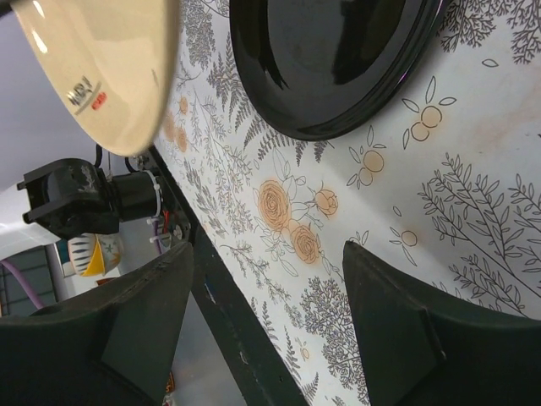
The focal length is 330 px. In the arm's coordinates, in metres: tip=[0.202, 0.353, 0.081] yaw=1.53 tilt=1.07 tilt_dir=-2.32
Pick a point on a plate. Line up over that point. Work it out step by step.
Plate: at (322, 63)
Going straight down, the gripper lands at: (363, 223)
Gap right in the image ≈ -0.025 m
Gap up in the image ≈ 0.085 m
Image right, in the arm's axes = (cos(yaw), sin(yaw)) = (cos(1.53), sin(1.53)) = (0.041, 0.999)
Image up, in the arm's axes = (-sin(yaw), cos(yaw)) = (-0.999, 0.041)
Move = gap right * image right + gap up * image up = -0.025 * (0.041, 0.999) + 0.085 * (-0.999, 0.041) = (-0.086, -0.021) m
Target = tip + move = (0.202, 0.353) + (-0.086, -0.021) = (0.116, 0.332) m
Length of the move = sqrt((-0.086)^2 + (-0.021)^2) = 0.089 m
Lined up already (within 0.02 m)? 0.089 >= 0.02, so no
